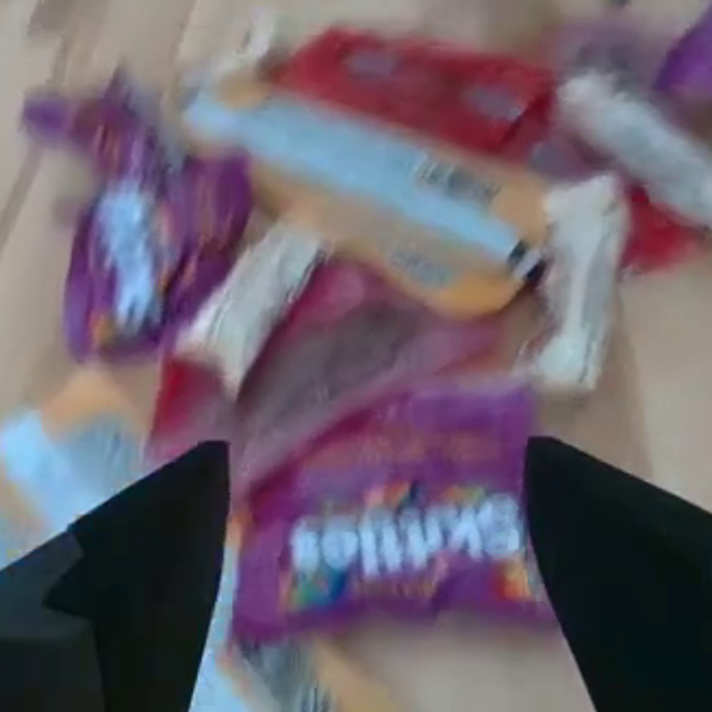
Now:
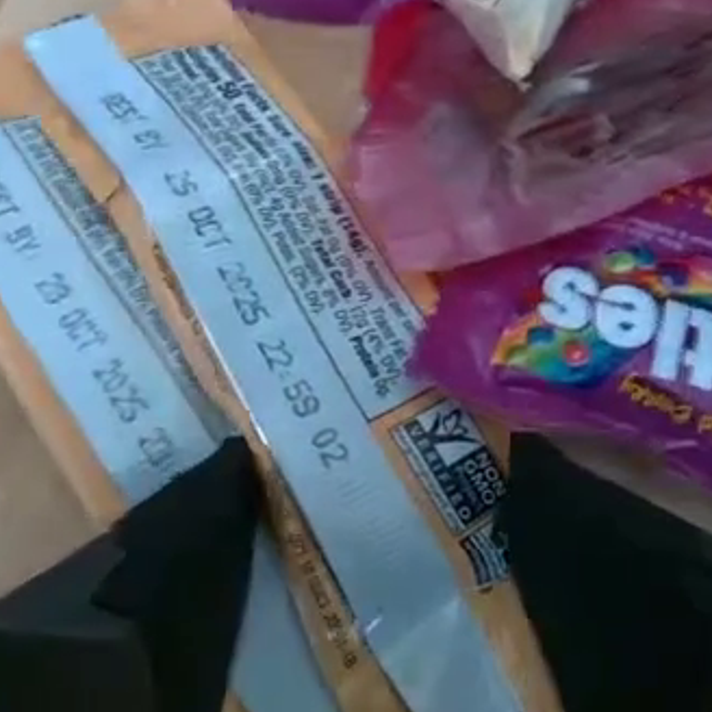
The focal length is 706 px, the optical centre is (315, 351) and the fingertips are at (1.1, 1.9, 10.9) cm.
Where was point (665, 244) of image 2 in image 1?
[339, 482]
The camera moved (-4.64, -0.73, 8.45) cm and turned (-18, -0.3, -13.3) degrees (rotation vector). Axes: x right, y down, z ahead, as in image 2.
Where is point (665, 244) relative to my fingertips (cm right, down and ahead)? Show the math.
Match in image 1: (339, 482)
Lens distortion: small
Corrected for the turn = (339, 482) rotated by (18, 0.3, 13.3) degrees = (338, 263)
Parallax in x = 338 − 665 = -327 px
Pixels from centre = 338 − 315 = 23 px
Depth = (focal length × move right − pixels from centre × move ahead) / parallax = (706 × (-4.64) − 23 × 8.45) / (-327) = (-3275.84 − 194.35) / (-327) = -3470.19 / (-327) = 10.6 cm
Right of the camera = (x − centre x) × depth / focal length = (665 − 315) × 10.6 / 706 = 5.3 cm
Down from the camera = (y − centre y) × depth / focal length = (244 − 351) × 10.6 / 706 = -1.6 cm
Offset = (right, down, depth) − fingertips = (5.3, -1.6, 10.6) − (1.1, 1.9, 10.9) = (4.2, -3.5, -0.3) cm
Between the fingers? no
